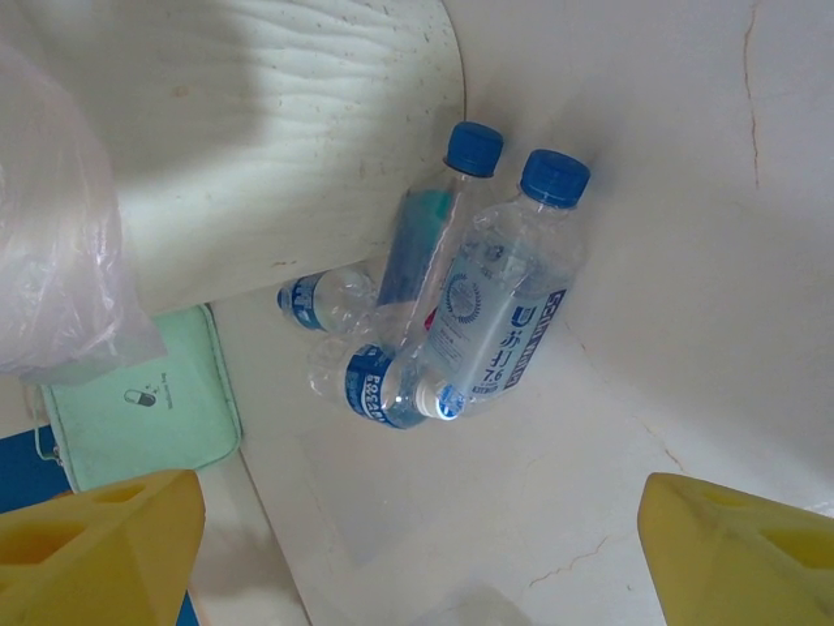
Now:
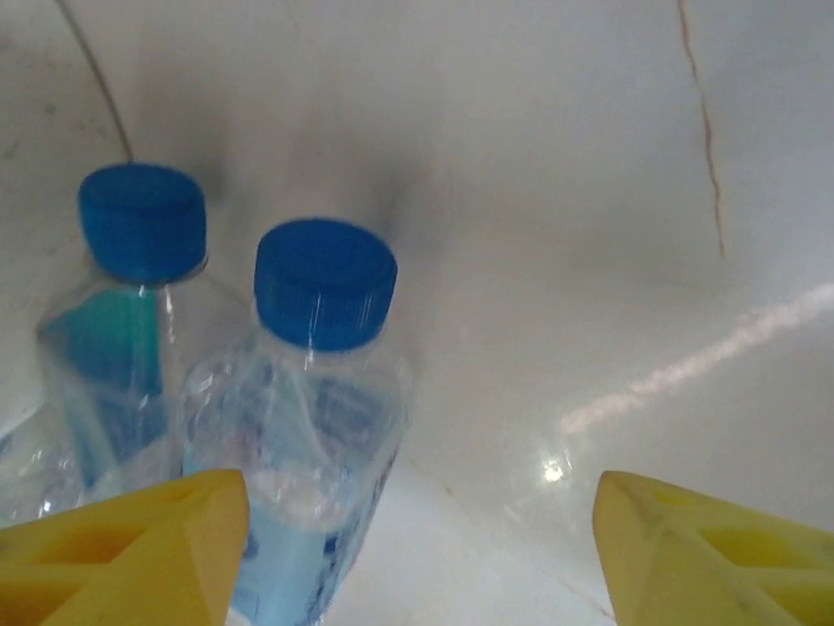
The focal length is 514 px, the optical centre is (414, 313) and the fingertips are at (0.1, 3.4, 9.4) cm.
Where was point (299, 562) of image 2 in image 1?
[498, 322]
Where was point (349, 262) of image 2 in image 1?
[572, 166]
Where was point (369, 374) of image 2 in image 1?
[563, 234]
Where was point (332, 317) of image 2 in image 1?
[559, 183]
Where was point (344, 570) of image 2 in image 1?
[510, 368]
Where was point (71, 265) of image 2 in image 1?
[427, 168]
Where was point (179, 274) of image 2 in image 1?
[481, 173]
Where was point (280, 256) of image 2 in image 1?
[541, 156]
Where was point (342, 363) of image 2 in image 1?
[554, 215]
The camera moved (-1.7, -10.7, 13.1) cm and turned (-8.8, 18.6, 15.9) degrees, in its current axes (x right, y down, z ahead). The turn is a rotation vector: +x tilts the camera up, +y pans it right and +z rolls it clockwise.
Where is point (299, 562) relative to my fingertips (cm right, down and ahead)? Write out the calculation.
In image 1: (498, 322)
Lens distortion: small
Without the rotation = (498, 322) rotated by (8.8, -18.6, -15.9) degrees = (320, 243)
Disparity in y = 243 - 562 = -319 px
Pixels from centre = 243 - 313 = -70 px
Depth = (focal length * move down - pixels from centre * move ahead) / disparity = (514 * (-10.7) - (-70) * 13.1) / (-319) = (-5499.8 - (-917)) / (-319) = -4582.8 / (-319) = 14.4 cm
Right of the camera = (x - centre x) * depth / focal length = (299 - 414) * 14.4 / 514 = -3.2 cm
Down from the camera = (y - centre y) * depth / focal length = (562 - 313) * 14.4 / 514 = 7.0 cm
Offset = (right, down, depth) - fingertips = (-3.2, 7.0, 14.4) - (0.1, 3.4, 9.4) = (-3.3, 3.6, 5.0) cm
Would the fingertips close on that exact spot? no
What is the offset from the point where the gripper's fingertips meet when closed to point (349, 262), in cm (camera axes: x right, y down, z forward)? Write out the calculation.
In image 1: (572, 166)
Lens distortion: small
Without the rotation = (572, 166) rotated by (8.8, -18.6, -15.9) degrees = (348, 67)
Disparity in y = 67 - 262 = -195 px
Pixels from centre = 67 - 313 = -246 px
Depth = (focal length * move down - pixels from centre * move ahead) / disparity = (514 * (-10.7) - (-246) * 13.1) / (-195) = (-5499.8 - (-3222.6)) / (-195) = -2277.2 / (-195) = 11.7 cm
Right of the camera = (x - centre x) * depth / focal length = (349 - 414) * 11.7 / 514 = -1.5 cm
Down from the camera = (y - centre y) * depth / focal length = (262 - 313) * 11.7 / 514 = -1.2 cm
Offset = (right, down, depth) - fingertips = (-1.5, -1.2, 11.7) - (0.1, 3.4, 9.4) = (-1.6, -4.6, 2.3) cm
Would the fingertips close on that exact spot? no
